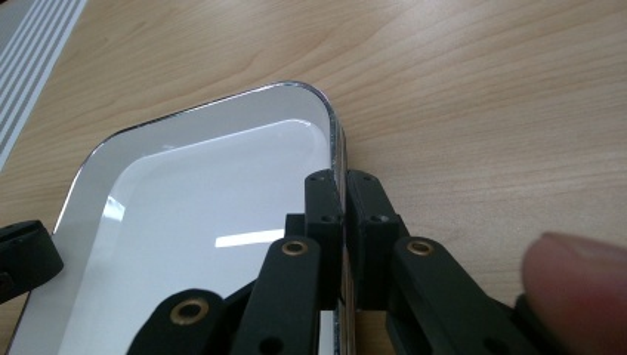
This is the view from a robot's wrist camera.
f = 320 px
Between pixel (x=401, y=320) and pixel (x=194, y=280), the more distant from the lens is pixel (x=194, y=280).
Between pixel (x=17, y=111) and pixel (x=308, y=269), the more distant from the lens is pixel (x=17, y=111).
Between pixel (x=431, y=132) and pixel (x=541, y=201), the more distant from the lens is pixel (x=431, y=132).
